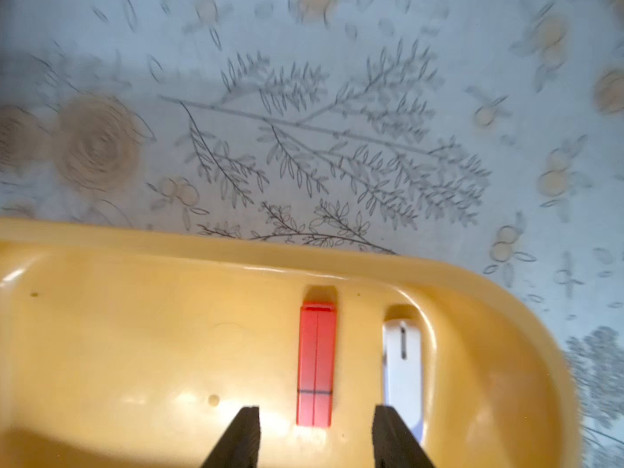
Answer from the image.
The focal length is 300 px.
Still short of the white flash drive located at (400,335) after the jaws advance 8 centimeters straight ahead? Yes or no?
No.

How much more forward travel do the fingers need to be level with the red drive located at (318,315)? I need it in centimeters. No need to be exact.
5 centimeters.

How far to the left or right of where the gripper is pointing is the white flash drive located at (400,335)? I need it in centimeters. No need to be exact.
Right by 4 centimeters.

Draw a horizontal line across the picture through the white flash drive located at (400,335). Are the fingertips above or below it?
Below.

